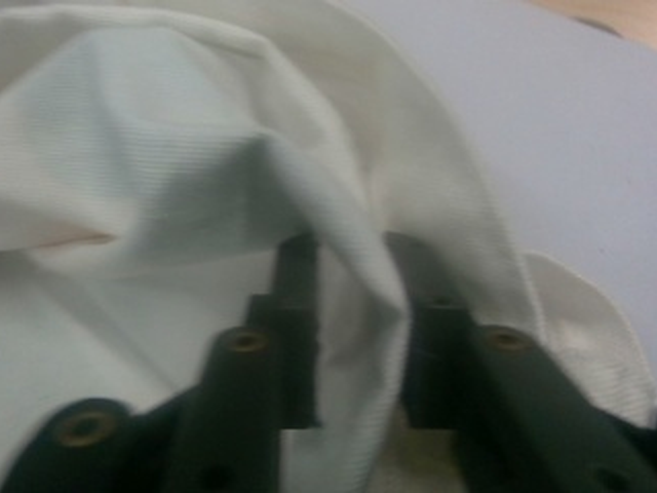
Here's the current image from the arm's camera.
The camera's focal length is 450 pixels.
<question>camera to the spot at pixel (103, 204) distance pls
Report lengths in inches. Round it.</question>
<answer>5 inches.</answer>
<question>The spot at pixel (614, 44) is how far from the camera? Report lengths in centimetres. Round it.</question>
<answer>23 centimetres.</answer>
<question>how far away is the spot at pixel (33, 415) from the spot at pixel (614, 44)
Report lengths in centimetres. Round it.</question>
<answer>29 centimetres.</answer>
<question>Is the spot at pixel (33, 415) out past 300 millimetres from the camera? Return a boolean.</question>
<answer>False</answer>
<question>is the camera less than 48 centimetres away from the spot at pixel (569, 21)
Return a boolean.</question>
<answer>True</answer>
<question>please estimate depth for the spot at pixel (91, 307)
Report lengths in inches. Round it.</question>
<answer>6 inches.</answer>
